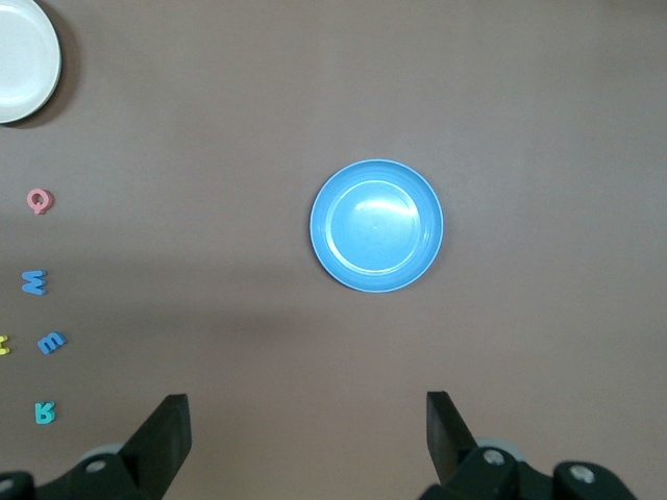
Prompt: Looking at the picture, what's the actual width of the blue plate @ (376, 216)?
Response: About 19.6 centimetres.

